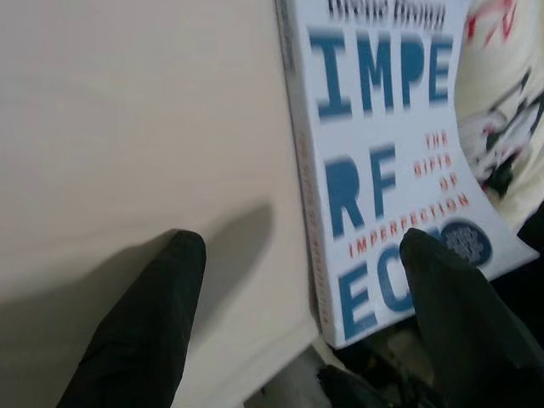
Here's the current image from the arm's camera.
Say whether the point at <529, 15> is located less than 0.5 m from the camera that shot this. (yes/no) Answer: Yes.
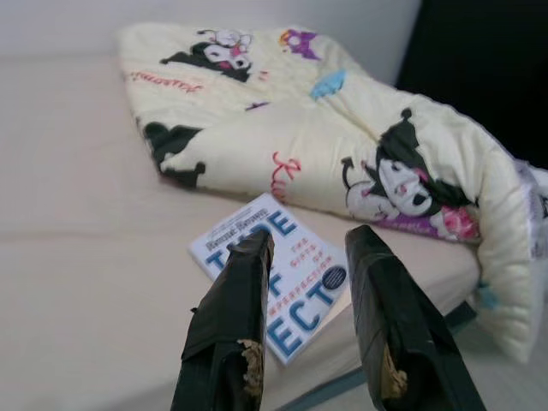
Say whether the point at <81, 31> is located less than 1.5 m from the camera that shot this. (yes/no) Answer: Yes.
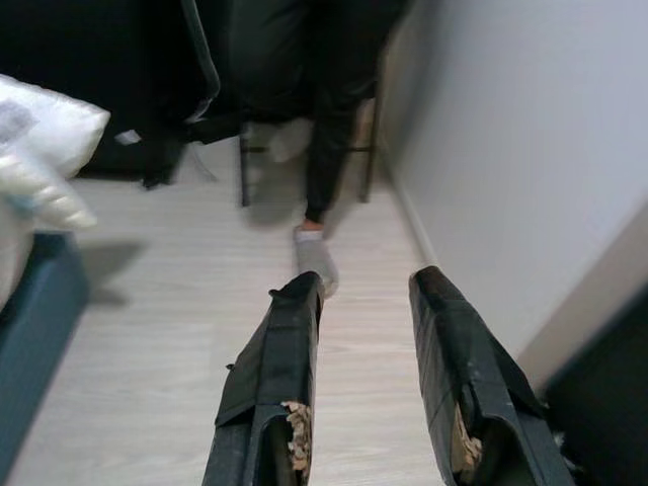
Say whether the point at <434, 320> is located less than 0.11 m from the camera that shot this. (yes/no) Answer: Yes.
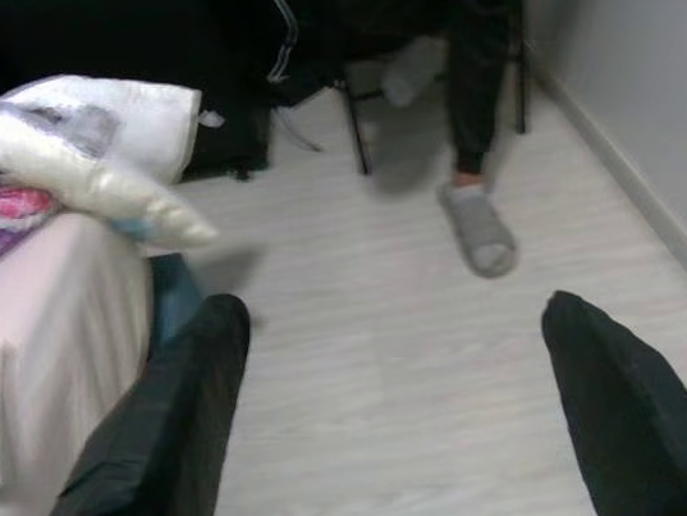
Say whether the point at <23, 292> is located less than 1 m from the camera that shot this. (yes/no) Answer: Yes.
